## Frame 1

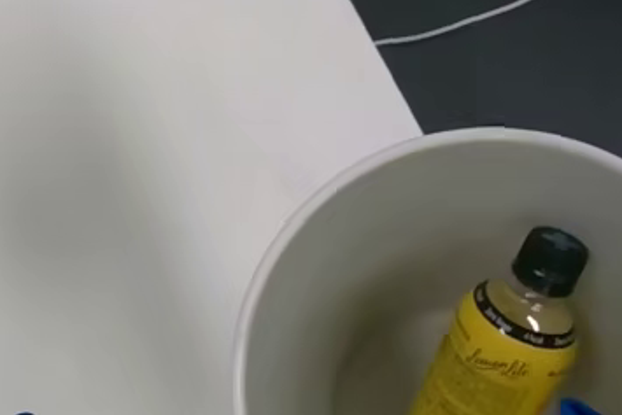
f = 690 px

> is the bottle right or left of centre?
right
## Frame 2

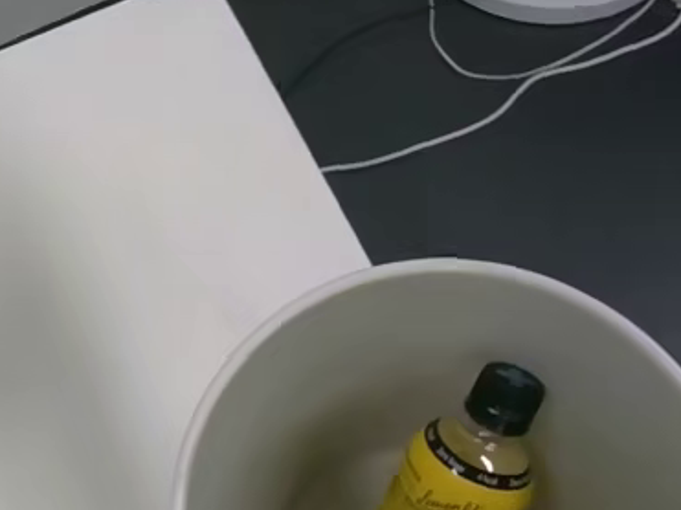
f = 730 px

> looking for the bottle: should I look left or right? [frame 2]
right
